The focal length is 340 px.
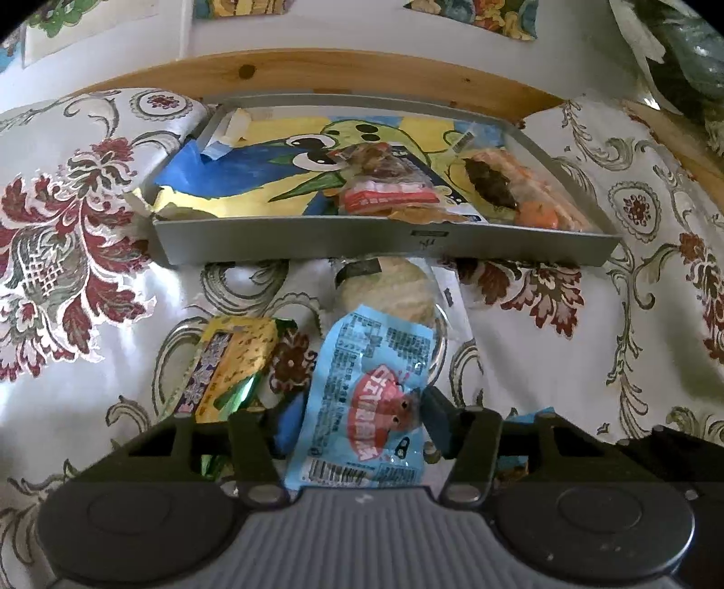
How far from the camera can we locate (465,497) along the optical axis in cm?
5.7

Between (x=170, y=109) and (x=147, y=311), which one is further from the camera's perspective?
(x=170, y=109)

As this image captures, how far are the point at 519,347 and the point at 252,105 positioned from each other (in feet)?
1.222

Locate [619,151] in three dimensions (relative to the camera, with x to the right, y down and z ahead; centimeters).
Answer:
(30.4, -19.4, 27.9)

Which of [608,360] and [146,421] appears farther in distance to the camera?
[608,360]

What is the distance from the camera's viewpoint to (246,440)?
0.080m

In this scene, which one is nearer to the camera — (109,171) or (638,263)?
(109,171)

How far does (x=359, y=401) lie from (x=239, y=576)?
110 millimetres

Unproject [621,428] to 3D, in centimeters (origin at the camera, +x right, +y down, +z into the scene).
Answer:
(18.2, 8.1, 17.6)

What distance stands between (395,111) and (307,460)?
1.260 feet

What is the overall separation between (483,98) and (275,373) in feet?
1.463

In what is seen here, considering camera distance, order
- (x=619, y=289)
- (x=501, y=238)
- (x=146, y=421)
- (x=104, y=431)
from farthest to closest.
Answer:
1. (x=619, y=289)
2. (x=501, y=238)
3. (x=146, y=421)
4. (x=104, y=431)

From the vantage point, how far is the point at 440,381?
17.4cm

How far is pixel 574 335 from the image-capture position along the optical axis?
0.678 feet

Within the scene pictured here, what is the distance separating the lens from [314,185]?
257mm

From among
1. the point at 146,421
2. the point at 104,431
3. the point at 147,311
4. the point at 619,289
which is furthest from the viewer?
the point at 619,289

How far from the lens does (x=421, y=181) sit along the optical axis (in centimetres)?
22.1

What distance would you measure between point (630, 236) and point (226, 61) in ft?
1.587

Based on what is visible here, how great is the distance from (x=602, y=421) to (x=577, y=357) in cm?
5.1

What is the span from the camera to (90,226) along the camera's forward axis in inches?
6.37

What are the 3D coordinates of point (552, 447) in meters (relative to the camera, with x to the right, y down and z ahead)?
(0.048, 0.034, 0.071)

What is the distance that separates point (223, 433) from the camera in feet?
0.286

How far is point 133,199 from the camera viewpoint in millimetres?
159
